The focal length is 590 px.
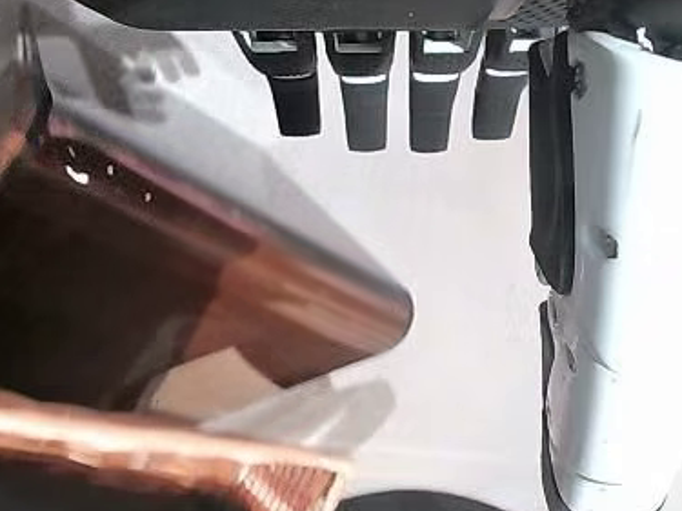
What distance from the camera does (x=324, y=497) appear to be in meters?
0.430

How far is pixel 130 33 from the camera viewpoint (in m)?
0.569

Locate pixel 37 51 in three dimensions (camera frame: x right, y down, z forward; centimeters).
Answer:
(-26.3, -17.9, 53.1)

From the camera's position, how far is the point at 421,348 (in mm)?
1003

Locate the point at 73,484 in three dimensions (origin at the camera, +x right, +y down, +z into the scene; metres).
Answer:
(-0.139, 0.119, 0.346)

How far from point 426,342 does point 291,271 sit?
65.4 centimetres

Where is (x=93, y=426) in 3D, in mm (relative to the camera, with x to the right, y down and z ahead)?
(-109, 75, 288)

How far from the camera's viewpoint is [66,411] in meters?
0.283

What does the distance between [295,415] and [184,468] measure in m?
0.473

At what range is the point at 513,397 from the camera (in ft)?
4.072

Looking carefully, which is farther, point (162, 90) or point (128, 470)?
point (162, 90)

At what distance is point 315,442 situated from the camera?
3.004ft

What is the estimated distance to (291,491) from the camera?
438mm

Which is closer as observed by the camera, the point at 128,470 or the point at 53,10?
the point at 128,470

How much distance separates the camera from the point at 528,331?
1200 mm

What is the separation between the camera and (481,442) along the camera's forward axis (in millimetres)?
1217

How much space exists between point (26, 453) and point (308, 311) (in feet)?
0.561

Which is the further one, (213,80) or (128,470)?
(213,80)

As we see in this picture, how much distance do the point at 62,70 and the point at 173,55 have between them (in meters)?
0.103

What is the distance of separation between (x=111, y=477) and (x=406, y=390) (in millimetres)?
697

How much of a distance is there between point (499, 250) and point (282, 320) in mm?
712
